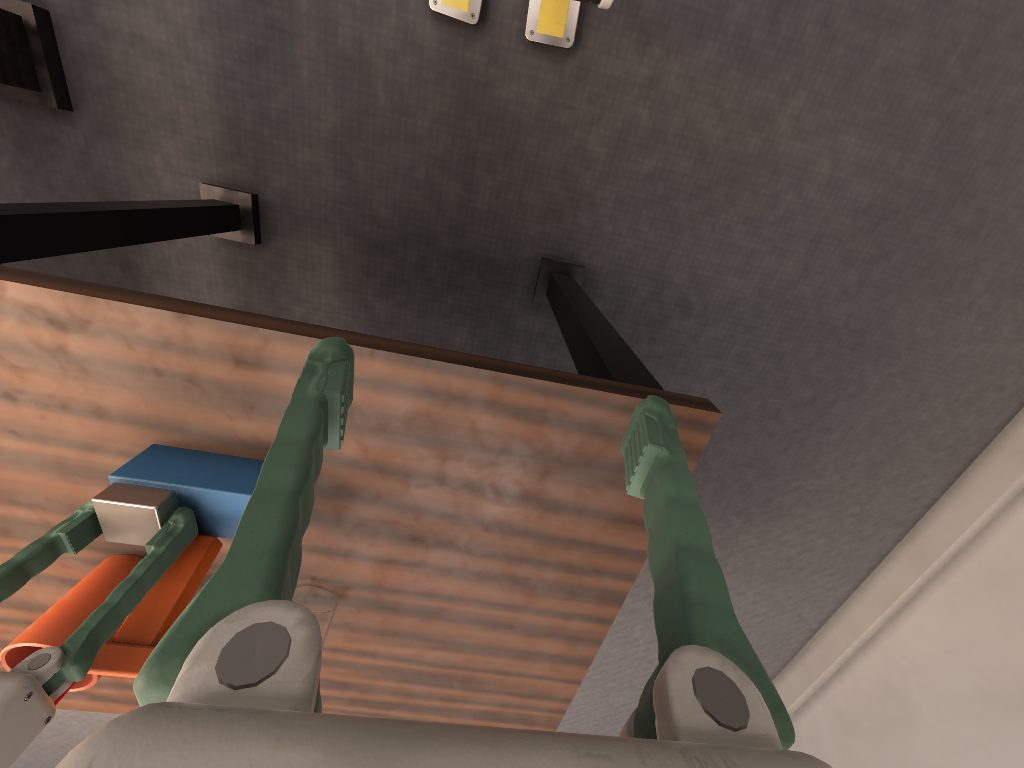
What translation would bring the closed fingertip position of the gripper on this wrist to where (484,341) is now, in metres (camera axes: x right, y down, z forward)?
(-0.076, -0.134, 0.978)

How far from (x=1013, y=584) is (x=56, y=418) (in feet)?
7.76

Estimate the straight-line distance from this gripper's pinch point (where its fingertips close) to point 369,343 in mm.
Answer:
206

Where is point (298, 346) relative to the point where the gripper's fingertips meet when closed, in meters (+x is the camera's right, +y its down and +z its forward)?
(-0.176, -0.039, 0.153)

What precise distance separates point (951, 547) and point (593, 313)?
5.845 ft

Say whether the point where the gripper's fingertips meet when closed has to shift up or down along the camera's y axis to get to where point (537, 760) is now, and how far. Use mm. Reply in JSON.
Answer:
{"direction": "down", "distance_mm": 39}

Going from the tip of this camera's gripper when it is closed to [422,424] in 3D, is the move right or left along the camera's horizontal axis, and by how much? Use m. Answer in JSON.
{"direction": "left", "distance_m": 0.078}

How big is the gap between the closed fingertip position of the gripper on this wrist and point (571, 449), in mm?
224

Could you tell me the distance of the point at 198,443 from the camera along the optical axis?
0.37m

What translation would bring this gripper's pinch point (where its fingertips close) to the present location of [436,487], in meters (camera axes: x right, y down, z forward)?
(-0.072, 0.101, 0.224)

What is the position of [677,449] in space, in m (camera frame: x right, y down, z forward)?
(0.063, 0.025, 0.146)

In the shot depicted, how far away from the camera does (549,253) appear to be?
1.04 m

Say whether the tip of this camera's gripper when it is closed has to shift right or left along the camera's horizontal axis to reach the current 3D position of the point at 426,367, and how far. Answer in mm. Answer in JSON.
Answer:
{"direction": "left", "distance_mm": 69}

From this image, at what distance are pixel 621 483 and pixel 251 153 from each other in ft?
3.70

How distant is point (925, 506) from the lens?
4.867 feet

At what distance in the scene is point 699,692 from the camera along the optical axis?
0.07 m

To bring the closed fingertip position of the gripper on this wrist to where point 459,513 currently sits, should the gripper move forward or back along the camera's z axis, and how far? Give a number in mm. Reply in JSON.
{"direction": "forward", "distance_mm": 241}

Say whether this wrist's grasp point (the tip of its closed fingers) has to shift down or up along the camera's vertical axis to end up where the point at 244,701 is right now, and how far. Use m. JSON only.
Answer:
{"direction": "down", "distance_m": 0.037}

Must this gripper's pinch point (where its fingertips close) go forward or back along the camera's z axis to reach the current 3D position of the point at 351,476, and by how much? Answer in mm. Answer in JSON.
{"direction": "forward", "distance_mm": 216}

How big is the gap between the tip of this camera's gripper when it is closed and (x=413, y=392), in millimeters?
193
